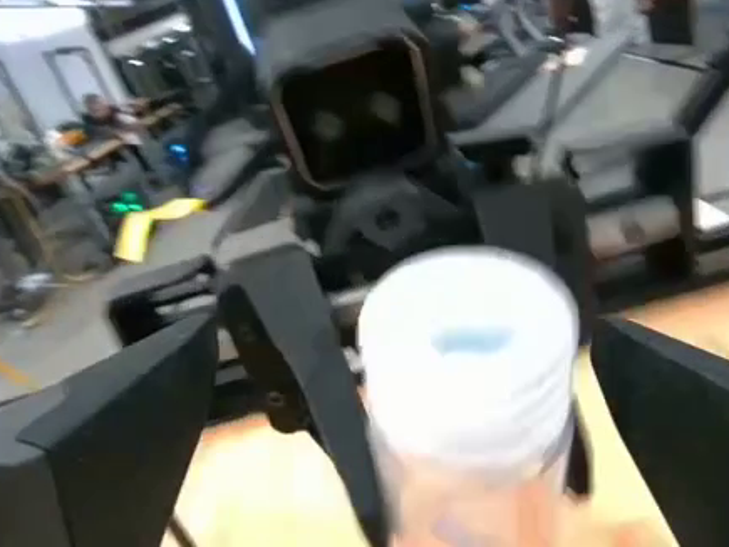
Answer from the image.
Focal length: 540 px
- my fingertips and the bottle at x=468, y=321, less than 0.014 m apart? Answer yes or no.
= No.
